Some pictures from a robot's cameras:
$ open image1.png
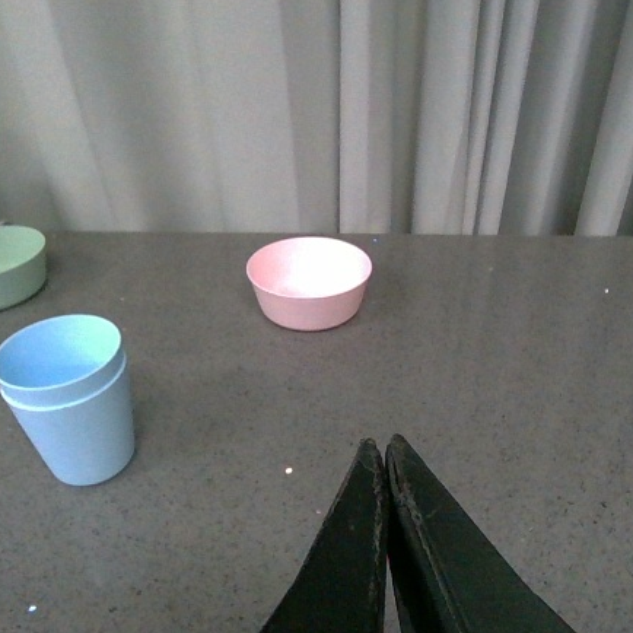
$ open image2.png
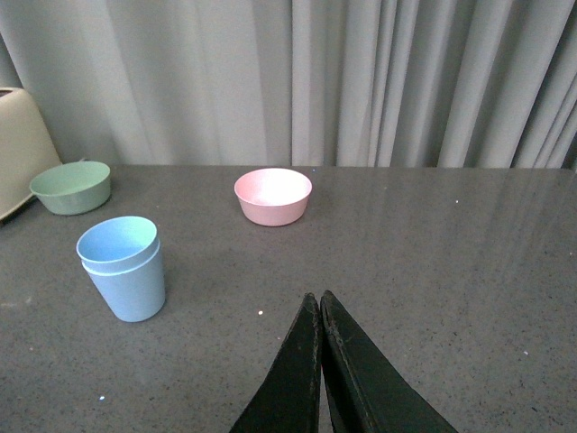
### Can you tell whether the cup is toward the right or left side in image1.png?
Left.

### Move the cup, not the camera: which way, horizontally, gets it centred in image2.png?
Right.

